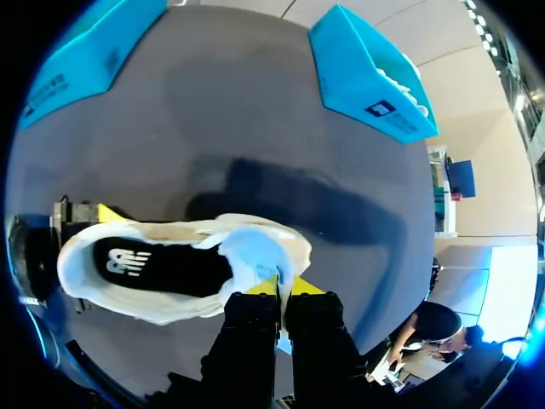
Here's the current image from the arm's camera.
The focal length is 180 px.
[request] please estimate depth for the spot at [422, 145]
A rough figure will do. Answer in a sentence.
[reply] The spot at [422, 145] appears at a camera distance of 58cm.
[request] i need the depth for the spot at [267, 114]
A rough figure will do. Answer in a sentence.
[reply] In this image, the depth of the spot at [267, 114] is roughly 26cm.
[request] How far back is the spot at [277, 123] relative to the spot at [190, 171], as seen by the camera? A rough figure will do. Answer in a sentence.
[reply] The depth of the spot at [277, 123] exceeds that of the spot at [190, 171] by 6cm.
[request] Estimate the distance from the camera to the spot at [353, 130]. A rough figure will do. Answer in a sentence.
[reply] The spot at [353, 130] appears at a camera distance of 35cm.
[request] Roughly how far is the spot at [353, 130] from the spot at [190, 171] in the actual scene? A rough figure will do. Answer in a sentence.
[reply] The direct distance between the spot at [353, 130] and the spot at [190, 171] works out to 33cm.
